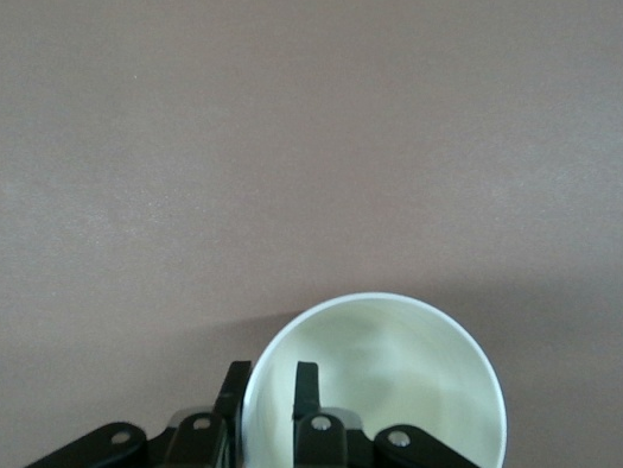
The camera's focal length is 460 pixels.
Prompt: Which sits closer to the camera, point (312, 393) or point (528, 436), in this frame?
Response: point (312, 393)

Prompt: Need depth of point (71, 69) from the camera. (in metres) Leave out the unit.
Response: 0.220

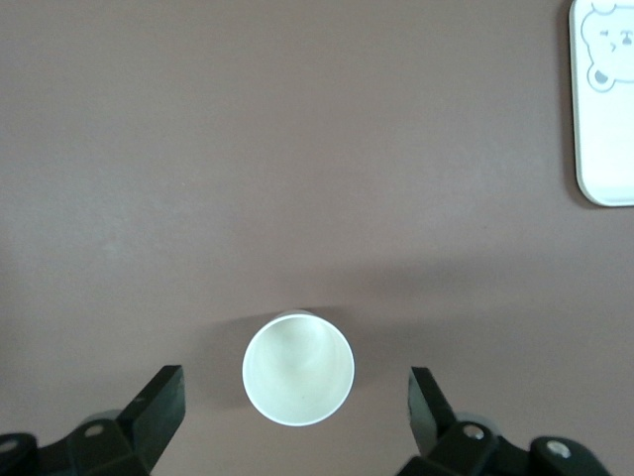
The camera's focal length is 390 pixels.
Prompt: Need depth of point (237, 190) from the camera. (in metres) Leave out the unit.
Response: 0.340

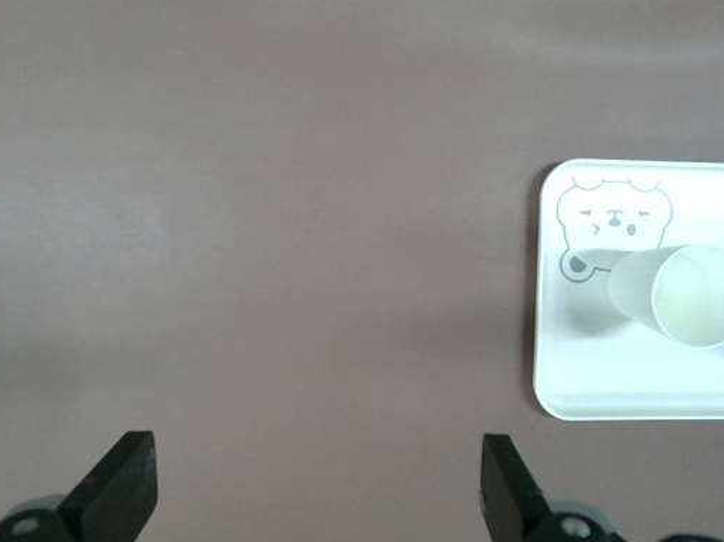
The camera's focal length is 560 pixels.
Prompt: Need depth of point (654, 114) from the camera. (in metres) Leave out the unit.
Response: 0.473

